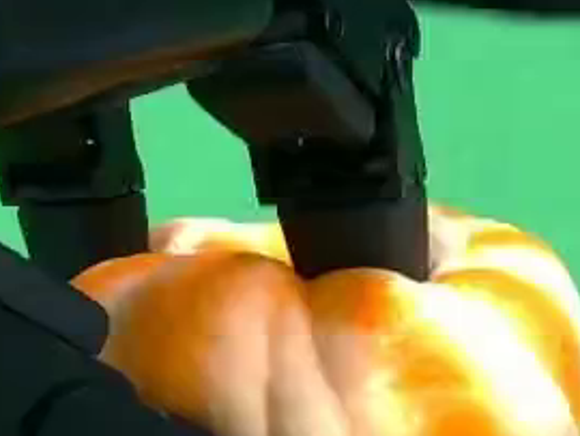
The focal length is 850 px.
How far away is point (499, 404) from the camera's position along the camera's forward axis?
0.427ft

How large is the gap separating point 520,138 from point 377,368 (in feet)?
0.678

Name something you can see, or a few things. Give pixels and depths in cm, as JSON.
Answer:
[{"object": "bread", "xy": [428, 398], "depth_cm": 12.8}]

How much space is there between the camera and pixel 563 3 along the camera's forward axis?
0.681 m

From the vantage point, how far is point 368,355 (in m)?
0.129

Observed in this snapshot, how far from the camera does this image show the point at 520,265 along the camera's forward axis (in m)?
0.153

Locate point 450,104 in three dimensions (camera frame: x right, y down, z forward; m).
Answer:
(0.064, -0.046, 0.344)

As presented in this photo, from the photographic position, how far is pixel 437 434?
0.418ft

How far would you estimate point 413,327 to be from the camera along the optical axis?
13.2 cm

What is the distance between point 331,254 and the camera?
0.139m

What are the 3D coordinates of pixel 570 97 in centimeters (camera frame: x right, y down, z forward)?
(11.2, -4.8, 34.1)

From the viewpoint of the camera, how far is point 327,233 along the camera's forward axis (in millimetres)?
138
